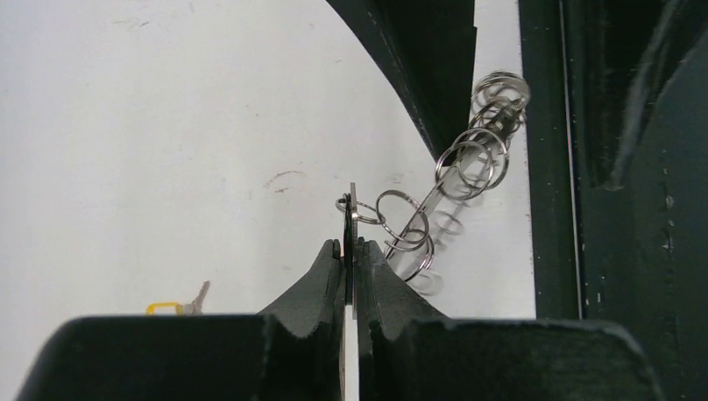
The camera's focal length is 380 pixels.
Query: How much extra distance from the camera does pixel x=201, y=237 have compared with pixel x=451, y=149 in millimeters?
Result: 267 mm farther.
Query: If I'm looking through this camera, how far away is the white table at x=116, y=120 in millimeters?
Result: It's 464 mm away.
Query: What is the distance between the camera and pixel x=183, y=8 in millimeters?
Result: Close to 442 mm.
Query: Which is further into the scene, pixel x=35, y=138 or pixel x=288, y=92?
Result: Looks like pixel x=35, y=138.
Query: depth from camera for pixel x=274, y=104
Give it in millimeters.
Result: About 398 mm.
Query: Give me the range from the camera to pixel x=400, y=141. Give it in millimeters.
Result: Around 355 mm.
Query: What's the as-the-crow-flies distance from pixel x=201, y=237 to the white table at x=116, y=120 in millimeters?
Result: Straight line: 191 mm.
